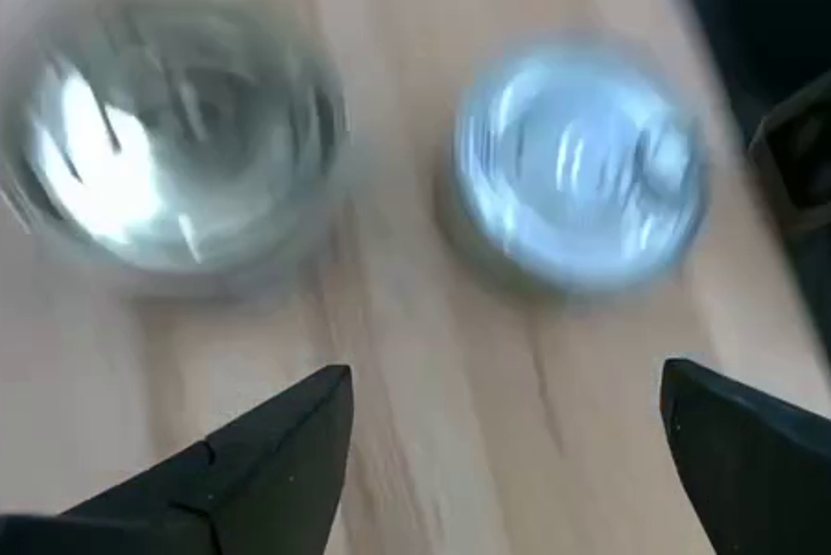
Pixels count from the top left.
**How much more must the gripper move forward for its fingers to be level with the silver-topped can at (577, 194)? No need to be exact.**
Looks like 0.09 m.

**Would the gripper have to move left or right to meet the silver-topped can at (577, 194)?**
Pretty sure it's right.

